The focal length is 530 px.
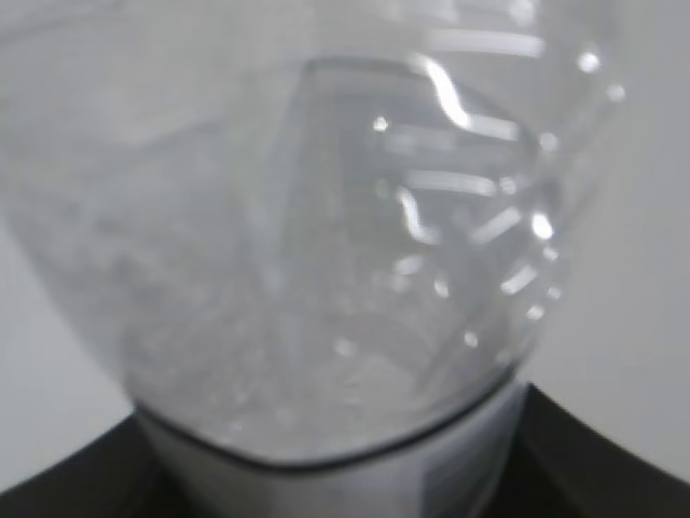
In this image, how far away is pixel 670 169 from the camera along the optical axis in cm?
31.2

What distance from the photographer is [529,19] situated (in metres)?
0.394

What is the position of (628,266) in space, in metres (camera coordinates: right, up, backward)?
(0.148, -0.014, -0.282)

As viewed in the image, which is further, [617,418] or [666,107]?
[666,107]

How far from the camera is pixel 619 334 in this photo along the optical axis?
264 mm

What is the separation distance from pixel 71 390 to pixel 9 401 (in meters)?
0.063

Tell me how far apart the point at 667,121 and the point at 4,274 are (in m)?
0.393

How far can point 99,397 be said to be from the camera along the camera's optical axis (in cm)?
36.6

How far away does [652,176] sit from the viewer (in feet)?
1.015

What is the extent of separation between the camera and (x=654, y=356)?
258 millimetres

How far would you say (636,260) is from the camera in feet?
0.929

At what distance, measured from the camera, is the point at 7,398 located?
267 mm

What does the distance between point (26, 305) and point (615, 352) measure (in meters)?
0.309

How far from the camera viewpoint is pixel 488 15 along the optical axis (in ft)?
1.289

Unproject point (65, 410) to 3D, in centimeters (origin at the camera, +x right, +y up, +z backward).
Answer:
(-17.0, -10.3, -32.1)

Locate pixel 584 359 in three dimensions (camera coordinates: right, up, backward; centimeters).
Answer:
(11.5, -5.8, -25.8)

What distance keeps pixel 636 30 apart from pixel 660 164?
12.8 cm

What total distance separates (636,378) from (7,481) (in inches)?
12.13

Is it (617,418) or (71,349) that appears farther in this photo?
(71,349)

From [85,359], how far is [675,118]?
40.8cm
